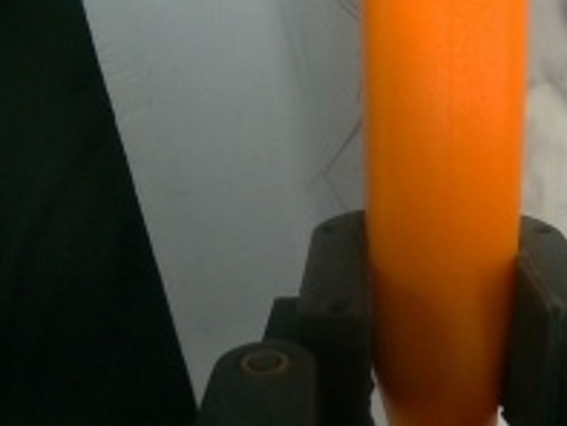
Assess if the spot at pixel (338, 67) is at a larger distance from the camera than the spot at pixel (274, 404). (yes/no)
yes
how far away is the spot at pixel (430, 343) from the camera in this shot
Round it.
3 in
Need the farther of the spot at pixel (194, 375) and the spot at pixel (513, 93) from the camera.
the spot at pixel (194, 375)
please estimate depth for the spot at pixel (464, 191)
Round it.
3 in
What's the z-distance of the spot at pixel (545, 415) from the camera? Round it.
3 in
